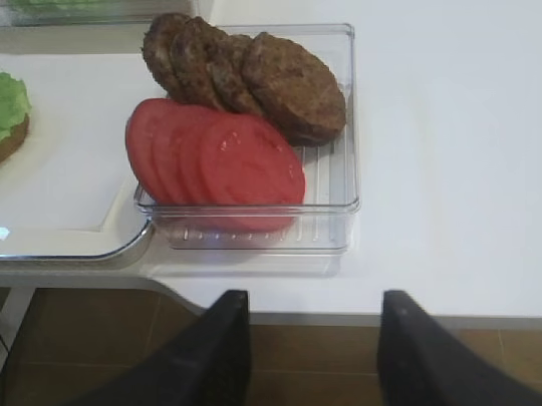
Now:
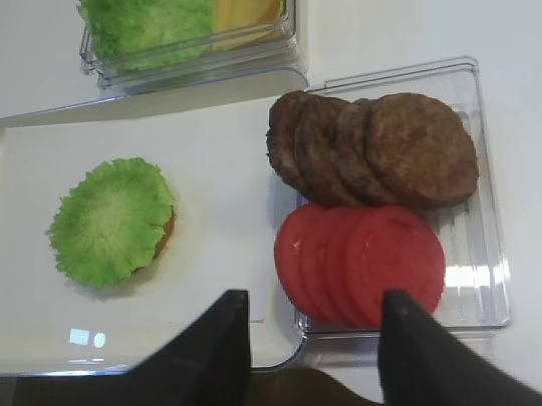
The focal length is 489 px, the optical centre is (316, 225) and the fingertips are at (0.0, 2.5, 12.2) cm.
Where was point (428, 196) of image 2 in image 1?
[296, 114]
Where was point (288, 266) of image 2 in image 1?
[139, 143]
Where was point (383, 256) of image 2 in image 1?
[244, 157]
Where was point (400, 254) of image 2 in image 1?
[262, 163]
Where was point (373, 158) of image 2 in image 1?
[248, 72]
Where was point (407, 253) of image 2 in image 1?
[268, 164]
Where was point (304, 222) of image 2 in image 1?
[163, 108]
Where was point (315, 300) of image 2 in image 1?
[162, 177]
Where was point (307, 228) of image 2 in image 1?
[166, 113]
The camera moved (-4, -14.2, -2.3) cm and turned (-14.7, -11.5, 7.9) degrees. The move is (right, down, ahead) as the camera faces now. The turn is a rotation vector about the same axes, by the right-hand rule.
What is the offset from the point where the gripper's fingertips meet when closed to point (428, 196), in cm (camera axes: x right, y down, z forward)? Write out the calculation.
Match in image 1: (296, 114)
Lens distortion: small
With the camera's turn undone = (296, 114) rotated by (14.7, 11.5, -7.9) degrees = (372, -34)
Disparity in y = -34 - 196 = -230 px
Pixels from centre = -34 - 225 = -259 px
Depth = (focal length * move down - pixels from centre * move ahead) / disparity = (489 * (-14.2) - (-259) * (-2.3)) / (-230) = (-6943.8 - 595.7) / (-230) = -7539.5 / (-230) = 32.8 cm
Right of the camera = (x - centre x) * depth / focal length = (428 - 316) * 32.8 / 489 = 7.5 cm
Down from the camera = (y - centre y) * depth / focal length = (196 - 225) * 32.8 / 489 = -1.9 cm
From the fingertips = (right, down, depth) - fingertips = (7.5, -1.9, 32.8) - (0.0, 2.5, 12.2) = (7.5, -4.4, 20.6) cm
Is that point where the fingertips would close? no
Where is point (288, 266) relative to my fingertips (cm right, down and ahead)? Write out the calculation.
Match in image 1: (139, 143)
Lens distortion: small
With the camera's turn undone = (139, 143) rotated by (14.7, 11.5, -7.9) degrees = (217, 33)
Disparity in y = 33 - 266 = -233 px
Pixels from centre = 33 - 225 = -192 px
Depth = (focal length * move down - pixels from centre * move ahead) / disparity = (489 * (-14.2) - (-192) * (-2.3)) / (-233) = (-6943.8 - 441.6) / (-233) = -7385.4 / (-233) = 31.7 cm
Right of the camera = (x - centre x) * depth / focal length = (288 - 316) * 31.7 / 489 = -1.8 cm
Down from the camera = (y - centre y) * depth / focal length = (266 - 225) * 31.7 / 489 = 2.7 cm
From the fingertips = (right, down, depth) - fingertips = (-1.8, 2.7, 31.7) - (0.0, 2.5, 12.2) = (-1.8, 0.2, 19.5) cm
Is that point where the fingertips would close? no
